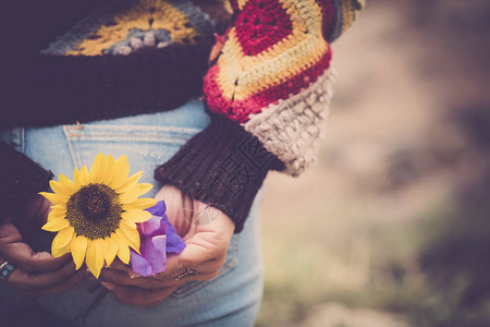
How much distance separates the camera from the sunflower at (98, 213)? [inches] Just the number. 17.8
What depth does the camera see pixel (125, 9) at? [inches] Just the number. 21.8
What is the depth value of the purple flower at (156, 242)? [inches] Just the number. 17.9
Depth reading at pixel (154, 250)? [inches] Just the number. 18.1
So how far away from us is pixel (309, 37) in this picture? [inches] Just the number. 20.1
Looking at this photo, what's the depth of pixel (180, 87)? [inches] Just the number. 21.8
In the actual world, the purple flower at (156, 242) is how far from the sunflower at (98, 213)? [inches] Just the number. 2.1
